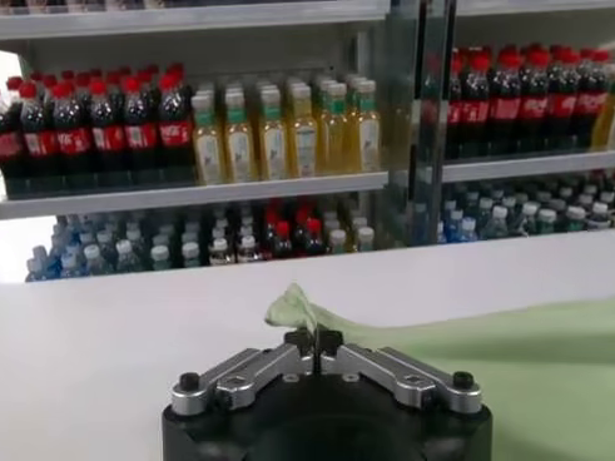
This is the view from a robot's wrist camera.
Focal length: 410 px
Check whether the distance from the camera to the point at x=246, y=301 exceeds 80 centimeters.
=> No.
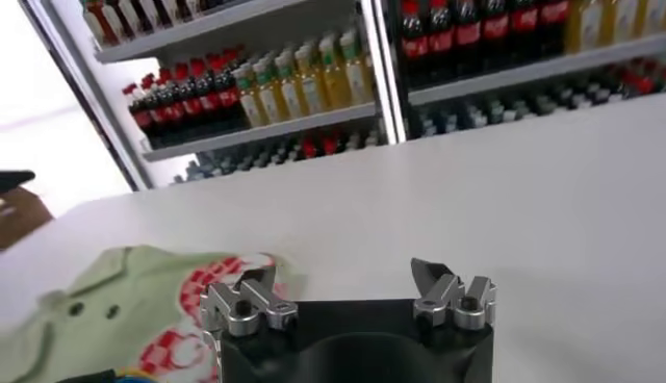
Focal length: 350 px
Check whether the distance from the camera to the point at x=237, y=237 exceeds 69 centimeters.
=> No.
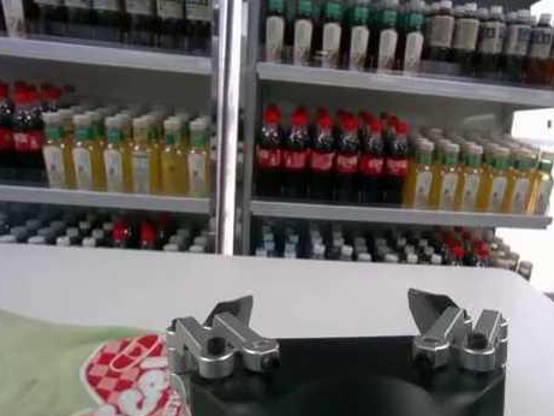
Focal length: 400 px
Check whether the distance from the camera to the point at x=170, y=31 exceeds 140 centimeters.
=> No.
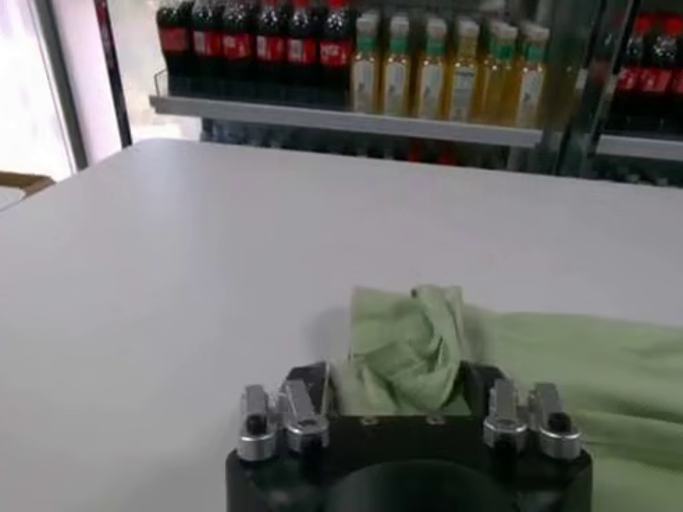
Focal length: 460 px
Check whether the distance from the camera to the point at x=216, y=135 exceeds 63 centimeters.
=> Yes.
